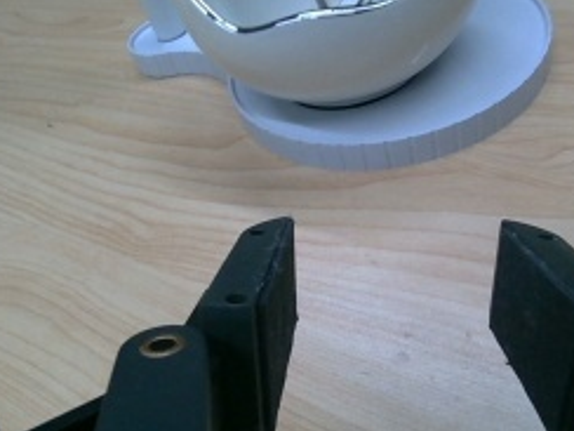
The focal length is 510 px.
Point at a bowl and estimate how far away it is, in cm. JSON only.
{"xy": [323, 29], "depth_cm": 18.1}
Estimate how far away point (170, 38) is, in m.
0.318
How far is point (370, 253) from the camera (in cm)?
19.8
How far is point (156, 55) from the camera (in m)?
0.308
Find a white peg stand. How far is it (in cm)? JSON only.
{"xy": [478, 85], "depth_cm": 22.8}
